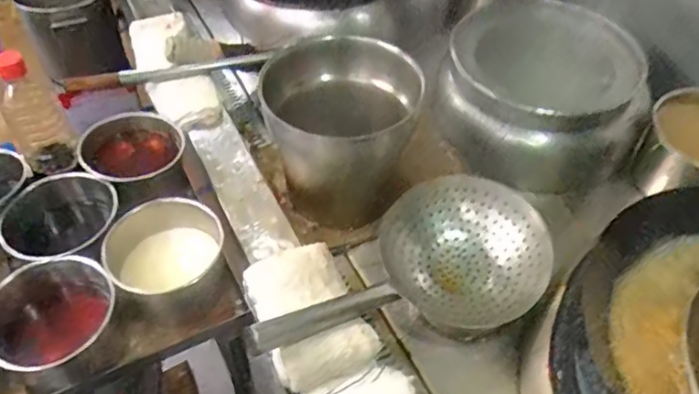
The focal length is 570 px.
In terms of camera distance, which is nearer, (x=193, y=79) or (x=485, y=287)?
(x=485, y=287)

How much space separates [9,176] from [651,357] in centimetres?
84.5

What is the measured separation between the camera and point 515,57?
97.7cm

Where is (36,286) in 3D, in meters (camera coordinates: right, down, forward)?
(-0.391, 0.111, 0.715)

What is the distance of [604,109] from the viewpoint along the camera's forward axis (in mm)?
888

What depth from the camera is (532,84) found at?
3.100 ft

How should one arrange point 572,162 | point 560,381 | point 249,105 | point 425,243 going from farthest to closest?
point 249,105
point 572,162
point 425,243
point 560,381

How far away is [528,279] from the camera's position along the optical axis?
29.87 inches

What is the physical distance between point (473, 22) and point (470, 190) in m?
0.34

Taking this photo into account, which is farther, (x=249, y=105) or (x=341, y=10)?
(x=341, y=10)

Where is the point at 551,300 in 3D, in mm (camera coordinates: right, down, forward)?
(257, 132, 729)

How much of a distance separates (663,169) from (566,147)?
146 mm

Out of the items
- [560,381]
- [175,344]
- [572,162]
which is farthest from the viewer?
[572,162]

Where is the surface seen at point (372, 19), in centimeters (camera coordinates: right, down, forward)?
(4.5, -34.0, 109.9)

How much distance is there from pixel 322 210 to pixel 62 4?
3.504ft

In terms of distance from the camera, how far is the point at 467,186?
0.83 metres

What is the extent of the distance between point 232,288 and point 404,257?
240 mm

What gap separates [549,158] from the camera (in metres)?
0.95

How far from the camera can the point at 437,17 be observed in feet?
4.09

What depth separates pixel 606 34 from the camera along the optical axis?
0.93 metres

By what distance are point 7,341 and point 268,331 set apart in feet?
1.22

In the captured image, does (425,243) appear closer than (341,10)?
Yes

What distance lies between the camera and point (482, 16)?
101.0cm
